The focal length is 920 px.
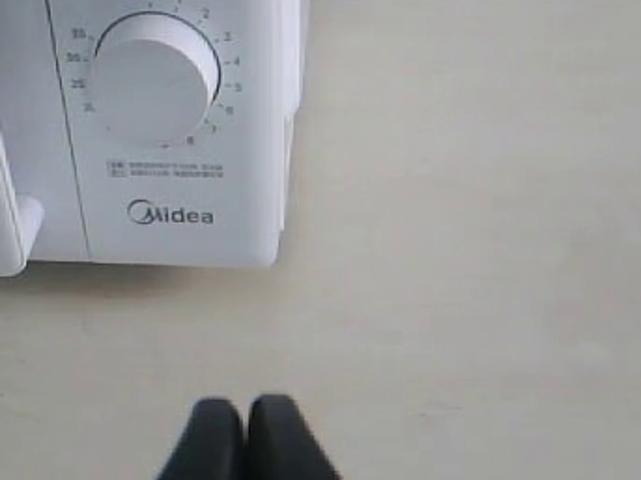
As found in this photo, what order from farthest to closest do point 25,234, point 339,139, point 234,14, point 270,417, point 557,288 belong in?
point 339,139, point 557,288, point 25,234, point 234,14, point 270,417

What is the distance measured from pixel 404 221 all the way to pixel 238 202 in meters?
0.111

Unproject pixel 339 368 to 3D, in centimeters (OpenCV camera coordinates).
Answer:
(0.7, 5.1, 36.7)

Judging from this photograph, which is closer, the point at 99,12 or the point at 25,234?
the point at 99,12

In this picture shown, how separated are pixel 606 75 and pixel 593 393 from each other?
0.263 metres

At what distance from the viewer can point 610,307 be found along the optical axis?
15.69 inches

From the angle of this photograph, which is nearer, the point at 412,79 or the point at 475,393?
the point at 475,393

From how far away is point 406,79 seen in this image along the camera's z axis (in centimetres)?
55.7

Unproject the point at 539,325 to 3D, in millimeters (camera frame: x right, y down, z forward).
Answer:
(89, 35, 389)

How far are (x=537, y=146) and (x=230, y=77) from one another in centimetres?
22.5

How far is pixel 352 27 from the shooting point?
616 mm

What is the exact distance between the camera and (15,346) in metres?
0.373

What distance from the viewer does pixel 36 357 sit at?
1.208ft

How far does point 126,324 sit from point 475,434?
14.8 centimetres

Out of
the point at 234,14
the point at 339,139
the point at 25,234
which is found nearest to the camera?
the point at 234,14

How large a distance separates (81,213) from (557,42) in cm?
35.8

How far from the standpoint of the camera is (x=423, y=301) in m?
0.399

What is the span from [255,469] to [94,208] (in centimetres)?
28.3

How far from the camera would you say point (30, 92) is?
13.11 inches

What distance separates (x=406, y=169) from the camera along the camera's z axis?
480mm

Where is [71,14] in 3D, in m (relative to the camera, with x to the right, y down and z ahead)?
(-0.086, -0.079, 0.313)

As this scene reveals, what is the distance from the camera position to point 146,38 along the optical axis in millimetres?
306
